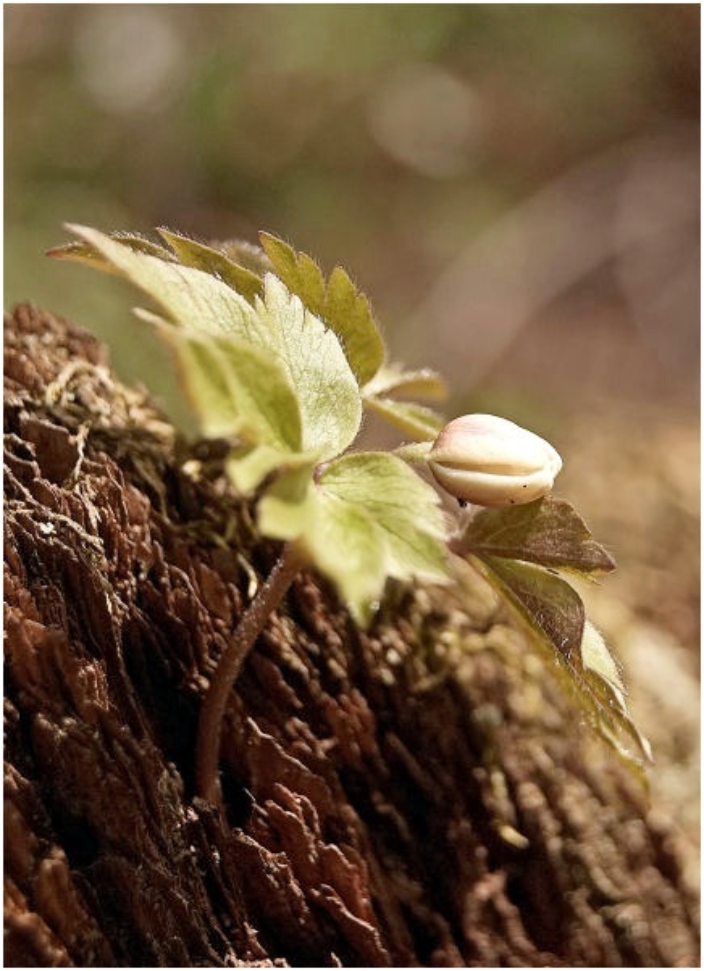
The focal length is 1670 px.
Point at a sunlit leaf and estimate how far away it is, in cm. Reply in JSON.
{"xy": [181, 291], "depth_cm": 13.2}
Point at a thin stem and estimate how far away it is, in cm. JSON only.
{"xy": [231, 673], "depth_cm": 14.4}
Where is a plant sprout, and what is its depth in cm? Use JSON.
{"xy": [336, 492], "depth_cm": 13.4}
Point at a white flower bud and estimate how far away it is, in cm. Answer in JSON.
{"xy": [493, 462], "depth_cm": 14.1}
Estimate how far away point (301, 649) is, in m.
0.162
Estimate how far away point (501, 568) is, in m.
0.152
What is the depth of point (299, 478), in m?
0.128
